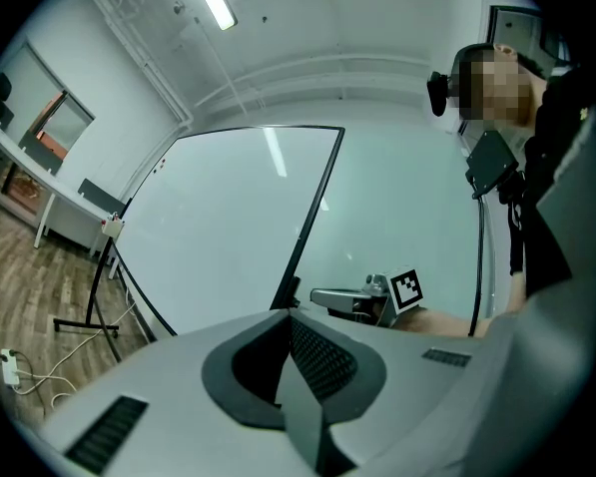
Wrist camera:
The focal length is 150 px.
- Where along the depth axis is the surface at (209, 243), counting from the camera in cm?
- 42.0 centimeters
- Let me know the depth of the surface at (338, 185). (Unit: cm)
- 78.3 centimeters
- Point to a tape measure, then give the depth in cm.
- I can't answer that: there isn't a tape measure in the photo.
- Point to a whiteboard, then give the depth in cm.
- (220, 220), 44.4 centimeters
